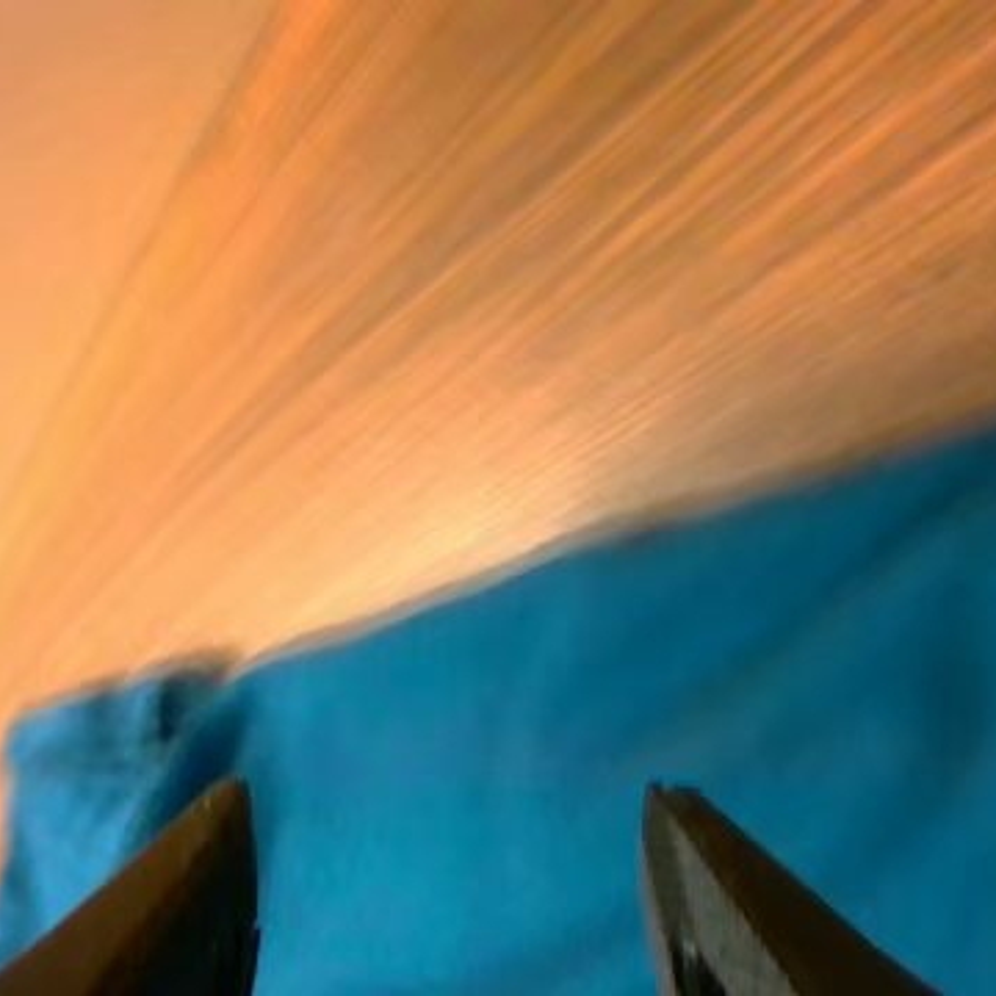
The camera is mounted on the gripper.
Question: How far to the side of the end effector does the blue fabric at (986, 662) lie in centimetres? Count right as positive.
Answer: +8.0

Question: Question for the scene: gripper goes 8.8 cm ahead in its facing direction — is the blue fabric still beyond it? (yes/no)
Answer: no

